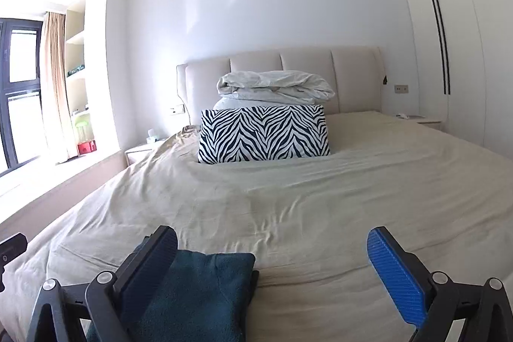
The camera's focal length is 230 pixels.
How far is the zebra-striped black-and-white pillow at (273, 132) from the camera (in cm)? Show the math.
Physical size ≈ 63.0 cm
Opposite edges: (200, 137), (326, 129)
Apparent size = sqrt((326 - 200)^2 + (137 - 129)^2) = 126 px
Depth = focal length * physical size / apparent size = 230 * 63.0 / 126 = 115.0 cm
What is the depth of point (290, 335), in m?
0.259
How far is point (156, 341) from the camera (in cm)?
20.2
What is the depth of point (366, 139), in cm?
121.0
